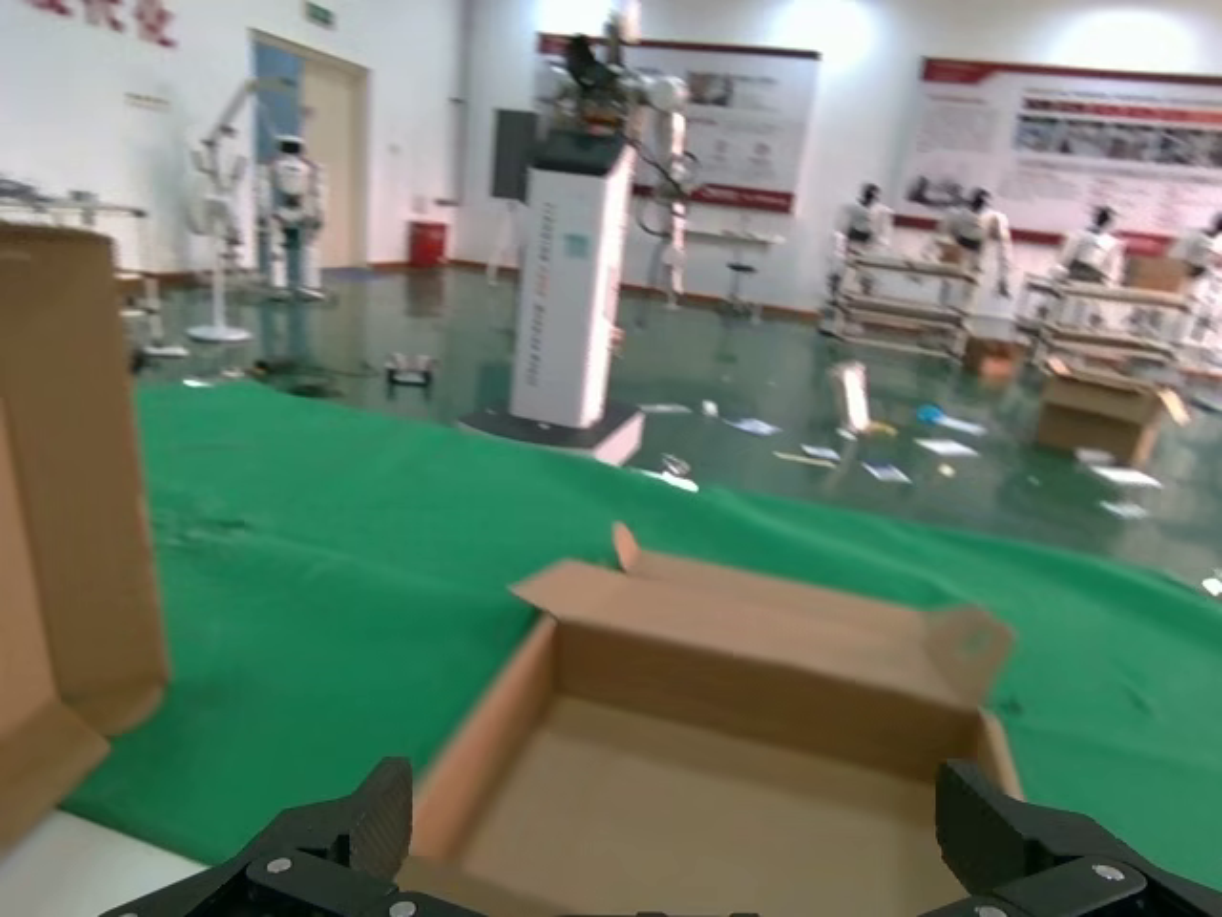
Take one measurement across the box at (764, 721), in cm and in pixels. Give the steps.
Actual size ≈ 26.5 cm
Endpoints: (466, 721), (995, 721)
Size in pixels = 995 - 466 = 529 px
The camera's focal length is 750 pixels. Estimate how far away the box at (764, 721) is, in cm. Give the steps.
Distance from the camera = focal length * actual size / size in pixels = 750 * 26.5 / 529 = 37.6 cm
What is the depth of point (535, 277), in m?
2.442
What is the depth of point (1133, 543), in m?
2.951
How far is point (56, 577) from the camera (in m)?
0.361
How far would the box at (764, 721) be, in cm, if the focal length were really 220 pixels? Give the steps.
Distance from the camera = focal length * actual size / size in pixels = 220 * 26.5 / 529 = 11.0 cm
